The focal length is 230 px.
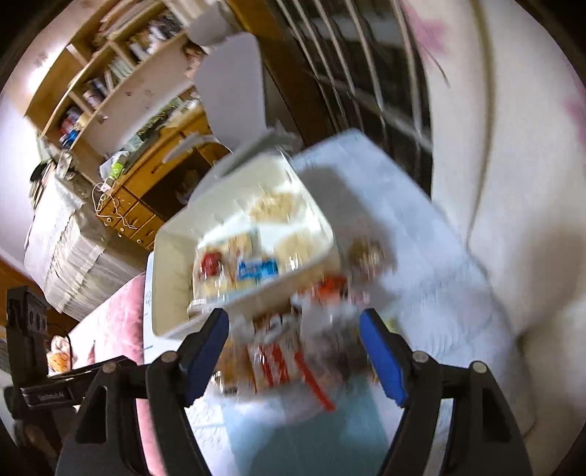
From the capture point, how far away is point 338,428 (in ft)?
0.723

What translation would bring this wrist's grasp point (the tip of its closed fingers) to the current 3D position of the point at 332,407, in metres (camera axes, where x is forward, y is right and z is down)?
(0.084, 0.043, 0.144)

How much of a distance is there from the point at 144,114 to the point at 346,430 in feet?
6.194

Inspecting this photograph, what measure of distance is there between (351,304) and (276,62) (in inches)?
32.59

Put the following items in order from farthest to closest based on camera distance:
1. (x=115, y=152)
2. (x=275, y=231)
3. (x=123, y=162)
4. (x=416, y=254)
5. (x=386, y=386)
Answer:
(x=115, y=152), (x=123, y=162), (x=275, y=231), (x=416, y=254), (x=386, y=386)

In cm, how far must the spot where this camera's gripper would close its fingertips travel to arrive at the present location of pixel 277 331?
18.2

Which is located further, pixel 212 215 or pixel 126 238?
pixel 126 238

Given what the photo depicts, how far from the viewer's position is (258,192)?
1.463ft

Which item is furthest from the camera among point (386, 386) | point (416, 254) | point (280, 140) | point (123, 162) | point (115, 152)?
point (115, 152)

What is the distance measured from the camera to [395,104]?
1.107ft

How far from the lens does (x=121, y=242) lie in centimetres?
129.9

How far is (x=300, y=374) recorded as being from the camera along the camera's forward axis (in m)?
0.239

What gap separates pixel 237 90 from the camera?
0.637m

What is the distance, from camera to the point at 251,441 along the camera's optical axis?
244 mm

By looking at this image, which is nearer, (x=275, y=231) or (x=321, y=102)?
(x=275, y=231)

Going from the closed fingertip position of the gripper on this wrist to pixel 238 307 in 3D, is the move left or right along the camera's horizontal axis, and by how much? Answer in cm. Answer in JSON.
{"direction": "left", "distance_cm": 7.6}

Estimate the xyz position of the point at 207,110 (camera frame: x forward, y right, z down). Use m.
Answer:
(0.834, -0.402, -0.652)

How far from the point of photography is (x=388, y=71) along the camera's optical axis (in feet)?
0.896

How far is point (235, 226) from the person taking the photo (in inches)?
17.89

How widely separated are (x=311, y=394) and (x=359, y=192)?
0.331 m

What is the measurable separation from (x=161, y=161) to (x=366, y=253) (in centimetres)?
120.2

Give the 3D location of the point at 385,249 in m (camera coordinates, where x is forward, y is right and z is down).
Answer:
(0.311, 0.133, -0.003)

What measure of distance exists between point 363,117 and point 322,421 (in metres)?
0.638

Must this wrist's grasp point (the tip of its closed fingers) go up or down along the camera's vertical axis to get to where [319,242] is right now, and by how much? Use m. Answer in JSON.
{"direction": "up", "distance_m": 0.051}

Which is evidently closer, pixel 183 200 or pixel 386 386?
pixel 386 386

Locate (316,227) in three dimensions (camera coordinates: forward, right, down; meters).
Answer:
(0.373, 0.038, -0.041)

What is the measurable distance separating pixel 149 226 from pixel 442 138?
1597mm
